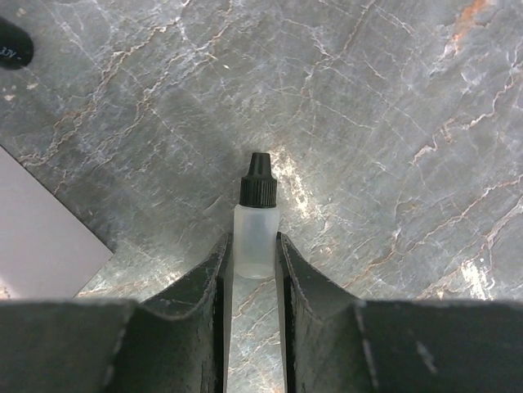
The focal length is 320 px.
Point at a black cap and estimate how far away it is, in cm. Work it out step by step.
Location: (258, 184)
Edges: (257, 207), (260, 153)
Size in the image = √((260 - 257)² + (207 - 153)²) = 54 px
True size ≈ 2.4 cm
Depth = focal length · true size / size in the image = 320 · 2.4 / 54 = 14.2 cm
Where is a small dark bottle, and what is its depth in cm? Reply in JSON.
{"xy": [17, 48], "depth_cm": 12.5}
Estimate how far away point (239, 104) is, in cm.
14.6
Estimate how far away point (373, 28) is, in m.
0.146
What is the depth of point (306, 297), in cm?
7.9
